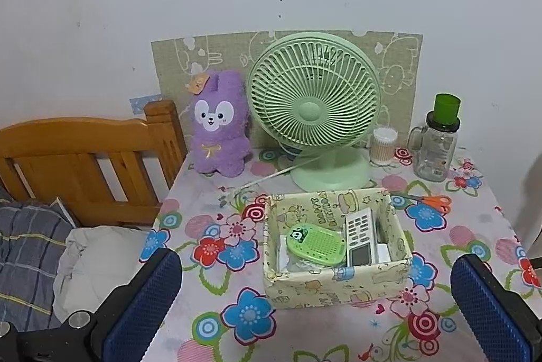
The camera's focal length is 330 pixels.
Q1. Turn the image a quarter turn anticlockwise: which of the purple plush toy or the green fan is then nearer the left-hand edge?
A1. The green fan

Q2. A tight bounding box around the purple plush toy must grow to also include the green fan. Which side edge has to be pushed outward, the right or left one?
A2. Right

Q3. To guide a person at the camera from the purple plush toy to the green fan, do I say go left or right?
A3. Right

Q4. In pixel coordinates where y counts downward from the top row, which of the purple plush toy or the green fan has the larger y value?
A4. The purple plush toy

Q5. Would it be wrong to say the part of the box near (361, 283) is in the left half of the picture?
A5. Yes

